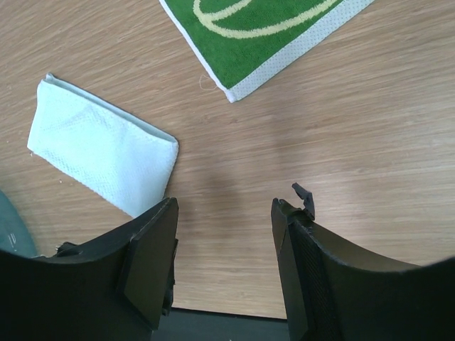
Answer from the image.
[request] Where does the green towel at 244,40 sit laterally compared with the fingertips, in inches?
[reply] right: 0.7 inches
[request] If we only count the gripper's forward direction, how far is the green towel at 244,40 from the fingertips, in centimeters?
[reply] 20.0 centimeters
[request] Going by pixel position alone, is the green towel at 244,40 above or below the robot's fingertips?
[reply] above
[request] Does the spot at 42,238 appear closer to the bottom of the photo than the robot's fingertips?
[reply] yes
